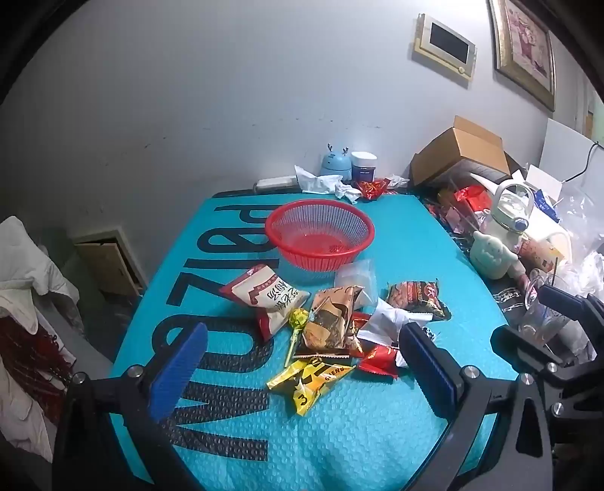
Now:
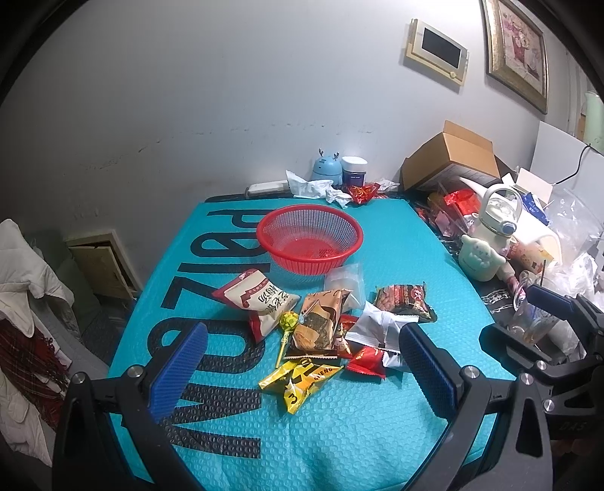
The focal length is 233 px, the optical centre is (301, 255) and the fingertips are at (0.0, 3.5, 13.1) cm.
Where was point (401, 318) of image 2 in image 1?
[414, 316]
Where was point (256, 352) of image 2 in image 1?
[264, 350]
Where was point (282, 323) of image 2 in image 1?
[291, 321]
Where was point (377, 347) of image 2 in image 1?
[390, 346]
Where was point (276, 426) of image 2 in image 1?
[284, 427]
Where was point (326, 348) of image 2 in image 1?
[338, 347]
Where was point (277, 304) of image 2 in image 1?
[286, 301]
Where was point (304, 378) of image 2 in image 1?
[314, 379]
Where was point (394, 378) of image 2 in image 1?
[406, 378]
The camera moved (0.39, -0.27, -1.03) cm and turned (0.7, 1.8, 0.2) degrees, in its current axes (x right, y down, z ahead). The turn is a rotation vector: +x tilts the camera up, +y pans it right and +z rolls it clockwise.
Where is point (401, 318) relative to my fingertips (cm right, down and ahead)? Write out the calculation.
Same point in image 1: (414, 316)
Lens distortion: too large to triangulate
Depth by eye ≈ 24.0 cm
Right of the camera ≈ 11.4 cm
Down from the camera ≈ 7.2 cm
From the fingertips = (right, down, depth) − fingertips = (11.4, 7.2, 24.0) − (0.0, 3.5, 13.1) = (11.4, 3.7, 10.9) cm
Would the fingertips close on that exact spot? no
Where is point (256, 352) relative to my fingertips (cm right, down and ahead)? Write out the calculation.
Same point in image 1: (264, 350)
Lens distortion: small
Without the rotation = (264, 350) rotated by (-0.7, -1.8, -0.2) degrees = (257, 354)
Disparity in y = 354 − 352 = 2 px, too small to triangulate
Depth by eye ≈ 27.3 cm
Right of the camera ≈ -5.6 cm
Down from the camera ≈ 12.3 cm
From the fingertips = (right, down, depth) − fingertips = (-5.6, 12.3, 27.3) − (0.0, 3.5, 13.1) = (-5.6, 8.8, 14.2) cm
Would the fingertips close on that exact spot? no
